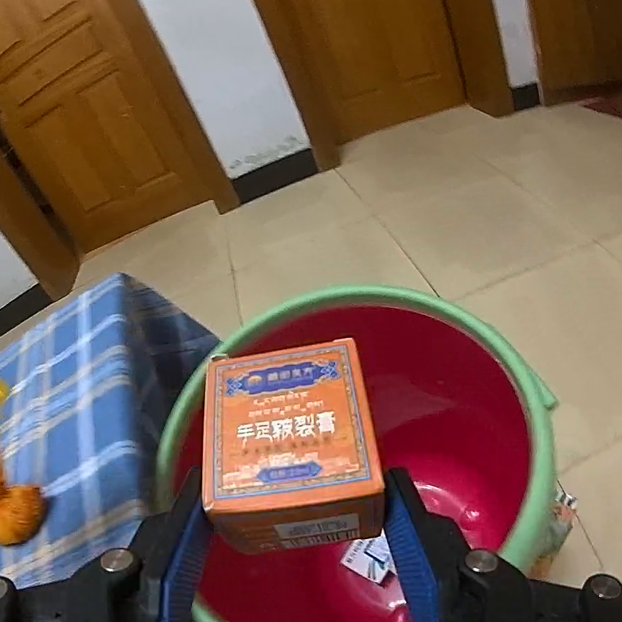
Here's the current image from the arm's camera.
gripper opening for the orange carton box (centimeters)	4
